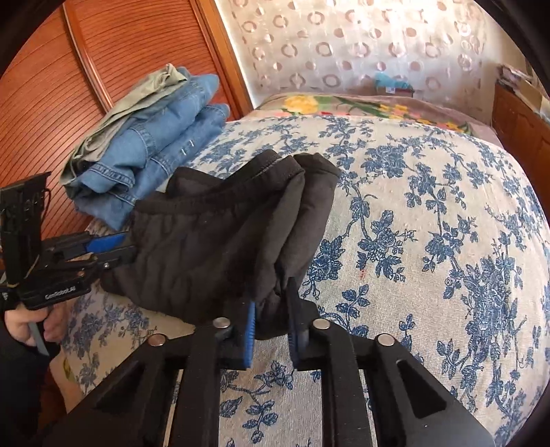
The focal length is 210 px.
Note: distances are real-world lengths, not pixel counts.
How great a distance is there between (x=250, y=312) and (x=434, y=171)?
21.4 centimetres

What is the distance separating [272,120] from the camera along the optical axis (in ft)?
1.05

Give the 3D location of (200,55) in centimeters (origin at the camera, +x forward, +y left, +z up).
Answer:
(82.4, 37.2, 93.9)

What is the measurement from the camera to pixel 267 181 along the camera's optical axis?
15.6 cm

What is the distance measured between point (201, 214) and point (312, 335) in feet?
0.47

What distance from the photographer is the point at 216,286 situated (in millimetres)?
135

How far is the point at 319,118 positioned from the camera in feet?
0.94

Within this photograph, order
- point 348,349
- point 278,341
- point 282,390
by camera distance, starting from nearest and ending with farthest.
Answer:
point 348,349 → point 282,390 → point 278,341

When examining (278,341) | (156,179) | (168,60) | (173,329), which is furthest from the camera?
(168,60)

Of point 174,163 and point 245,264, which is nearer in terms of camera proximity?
point 245,264

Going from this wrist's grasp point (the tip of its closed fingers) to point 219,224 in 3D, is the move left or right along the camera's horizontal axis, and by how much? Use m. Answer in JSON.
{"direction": "left", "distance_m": 0.042}

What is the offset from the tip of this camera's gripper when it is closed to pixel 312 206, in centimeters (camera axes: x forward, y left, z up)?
(0.9, -2.8, 5.1)

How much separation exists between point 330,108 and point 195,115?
3.018 feet

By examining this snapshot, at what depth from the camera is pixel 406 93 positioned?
3.733ft

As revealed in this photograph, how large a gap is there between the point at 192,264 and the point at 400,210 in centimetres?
17.1

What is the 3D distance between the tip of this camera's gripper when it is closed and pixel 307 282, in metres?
0.03

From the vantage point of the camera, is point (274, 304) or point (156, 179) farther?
point (156, 179)

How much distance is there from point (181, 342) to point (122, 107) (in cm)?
28.7

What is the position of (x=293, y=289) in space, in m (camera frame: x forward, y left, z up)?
(0.107, -0.013, -0.032)

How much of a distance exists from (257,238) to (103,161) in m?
0.21

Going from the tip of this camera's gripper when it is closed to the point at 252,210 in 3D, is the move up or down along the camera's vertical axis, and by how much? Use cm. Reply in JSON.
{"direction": "up", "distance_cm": 5.0}

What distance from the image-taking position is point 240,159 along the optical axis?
0.26 m

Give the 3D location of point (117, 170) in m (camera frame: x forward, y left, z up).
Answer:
(0.198, 0.180, 0.069)

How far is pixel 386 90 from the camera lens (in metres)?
1.19

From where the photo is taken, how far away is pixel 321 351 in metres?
0.07

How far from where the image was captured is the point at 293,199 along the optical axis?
0.462 ft

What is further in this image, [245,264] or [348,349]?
[245,264]
